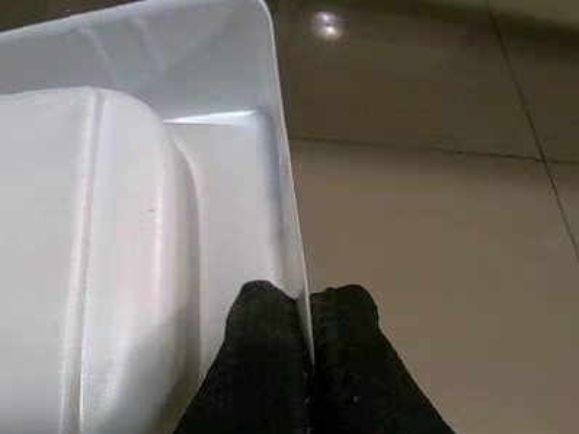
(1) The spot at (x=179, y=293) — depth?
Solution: The spot at (x=179, y=293) sits about 0.103 m away.
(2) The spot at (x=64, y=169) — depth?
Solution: The spot at (x=64, y=169) sits about 0.105 m away.
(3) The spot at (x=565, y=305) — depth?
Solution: The spot at (x=565, y=305) sits about 0.953 m away.
